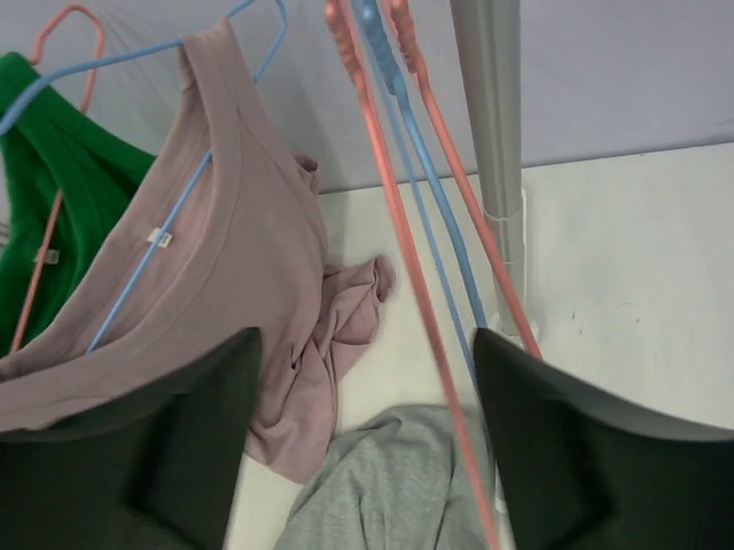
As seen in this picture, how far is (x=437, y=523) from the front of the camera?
0.451m

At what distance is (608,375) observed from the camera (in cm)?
48.3

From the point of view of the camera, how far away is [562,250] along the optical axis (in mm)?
542

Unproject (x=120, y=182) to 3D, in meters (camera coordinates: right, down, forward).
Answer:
(-0.228, -0.089, 0.405)

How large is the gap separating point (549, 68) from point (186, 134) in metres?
0.347

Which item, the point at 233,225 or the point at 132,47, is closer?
the point at 233,225

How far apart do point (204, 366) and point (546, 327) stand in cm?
47.6

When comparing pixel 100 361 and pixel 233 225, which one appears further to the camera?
pixel 233 225

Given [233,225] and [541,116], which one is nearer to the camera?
[233,225]

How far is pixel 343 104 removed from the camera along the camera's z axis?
48.8 cm

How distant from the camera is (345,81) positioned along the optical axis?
0.457 metres

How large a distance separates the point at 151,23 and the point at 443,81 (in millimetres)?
275

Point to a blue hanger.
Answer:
[139, 269]

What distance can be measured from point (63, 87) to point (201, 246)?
0.930 feet

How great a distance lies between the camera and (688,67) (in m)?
0.435

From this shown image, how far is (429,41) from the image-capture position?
16.07 inches

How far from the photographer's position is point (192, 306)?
0.353 meters

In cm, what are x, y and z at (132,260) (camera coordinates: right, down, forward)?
(-17.3, -1.4, 32.3)
